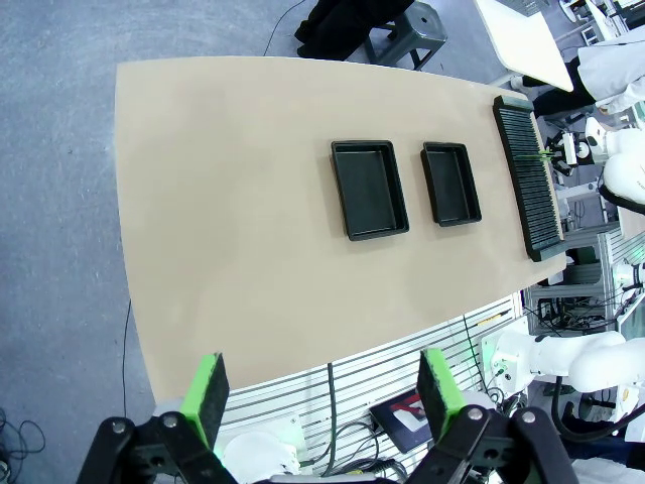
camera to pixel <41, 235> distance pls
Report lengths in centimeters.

111.3 cm.

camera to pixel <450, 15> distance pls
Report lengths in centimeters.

229.4 cm.

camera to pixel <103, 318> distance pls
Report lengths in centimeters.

119.9 cm.

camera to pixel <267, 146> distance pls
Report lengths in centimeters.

62.8 cm.

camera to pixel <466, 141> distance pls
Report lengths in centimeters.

85.1 cm.

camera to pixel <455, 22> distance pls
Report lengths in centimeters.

230.4 cm.

